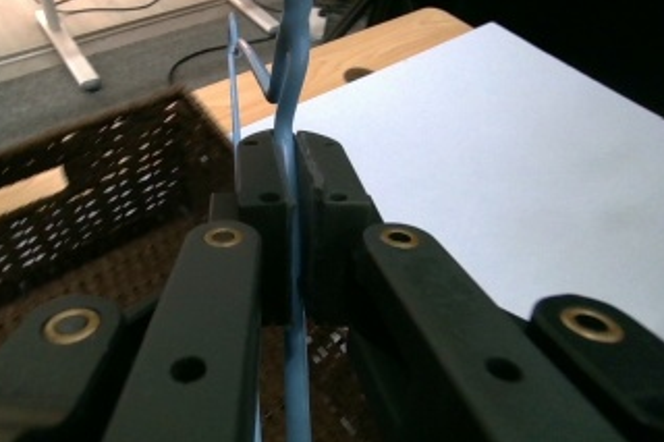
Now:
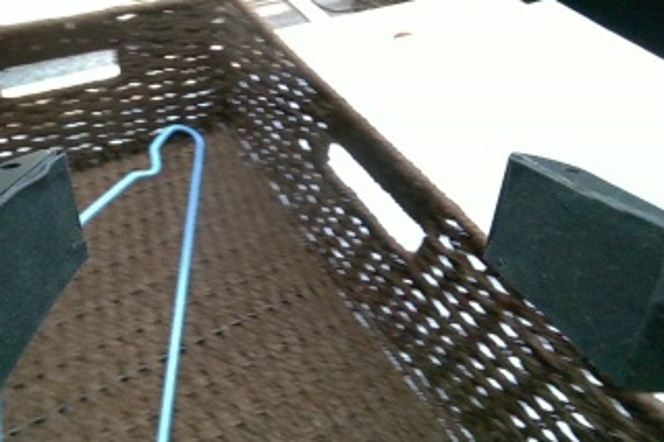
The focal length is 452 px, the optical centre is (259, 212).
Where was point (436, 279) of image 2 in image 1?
hidden
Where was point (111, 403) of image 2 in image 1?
out of view
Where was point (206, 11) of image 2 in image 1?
[156, 112]
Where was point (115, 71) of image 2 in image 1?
[64, 184]
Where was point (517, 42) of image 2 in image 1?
[466, 74]
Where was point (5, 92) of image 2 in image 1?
out of view
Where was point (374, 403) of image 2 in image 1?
out of view
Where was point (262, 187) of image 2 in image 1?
hidden
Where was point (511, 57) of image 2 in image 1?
[462, 92]
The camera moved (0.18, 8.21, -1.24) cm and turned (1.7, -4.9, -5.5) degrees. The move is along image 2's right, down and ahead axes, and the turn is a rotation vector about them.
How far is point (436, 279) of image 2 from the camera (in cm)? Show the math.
Same point in image 1: hidden, so can't triangulate
Depth by eye: about 22.3 cm
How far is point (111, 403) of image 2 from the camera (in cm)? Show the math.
Same point in image 1: out of view, so can't triangulate
Depth by eye: about 24.4 cm
